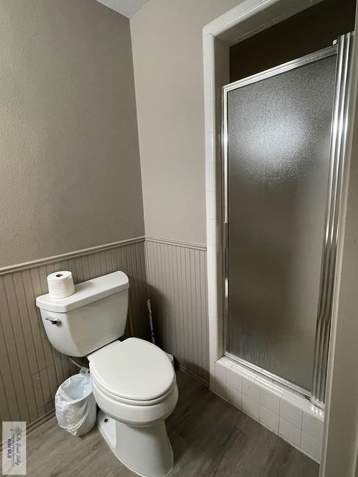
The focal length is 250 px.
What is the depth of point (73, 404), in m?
1.370
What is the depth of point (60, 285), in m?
1.319
